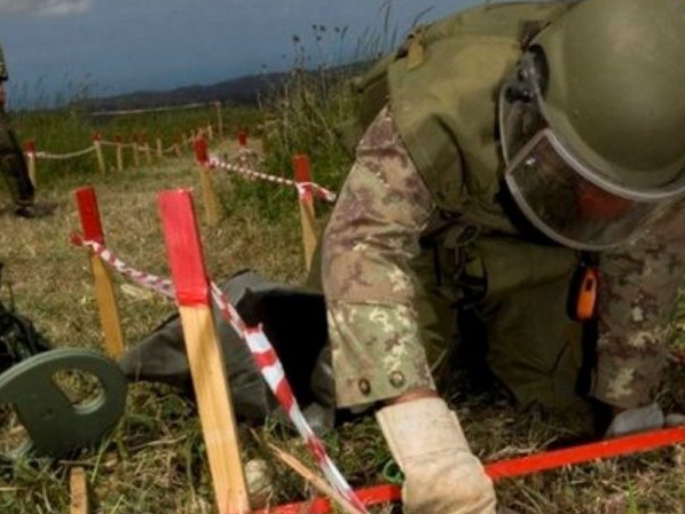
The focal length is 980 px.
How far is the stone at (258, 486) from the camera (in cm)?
229.9
